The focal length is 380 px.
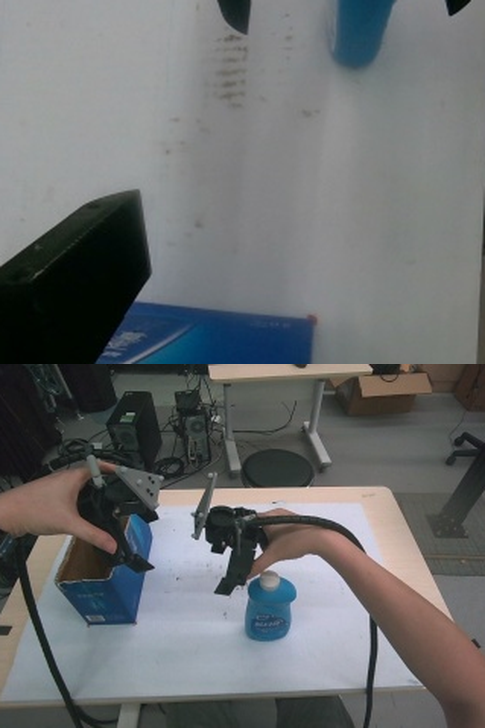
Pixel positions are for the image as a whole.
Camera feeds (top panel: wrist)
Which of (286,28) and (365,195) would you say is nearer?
(365,195)

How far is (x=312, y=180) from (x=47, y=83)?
28.2 cm

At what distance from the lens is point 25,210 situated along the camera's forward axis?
399 mm

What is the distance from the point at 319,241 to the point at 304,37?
194mm

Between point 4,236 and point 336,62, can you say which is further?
point 4,236

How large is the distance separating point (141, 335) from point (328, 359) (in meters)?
0.17

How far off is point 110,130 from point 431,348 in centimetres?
36.2

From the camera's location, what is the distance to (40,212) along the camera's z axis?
1.299ft

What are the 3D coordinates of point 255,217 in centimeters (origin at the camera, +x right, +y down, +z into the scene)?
(1.2, 3.3, 35.4)

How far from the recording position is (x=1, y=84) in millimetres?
416

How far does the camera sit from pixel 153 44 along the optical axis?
0.39 meters

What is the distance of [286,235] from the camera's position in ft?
1.14

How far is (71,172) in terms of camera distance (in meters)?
0.39

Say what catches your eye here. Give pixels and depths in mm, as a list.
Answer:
- white sheet [309,202]: 346 mm

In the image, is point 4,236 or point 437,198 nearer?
point 437,198

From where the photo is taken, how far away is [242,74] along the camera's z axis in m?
0.37

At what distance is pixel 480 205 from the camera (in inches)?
12.47

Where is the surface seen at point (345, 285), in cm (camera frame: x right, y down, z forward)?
(9.4, 9.4, 33.3)
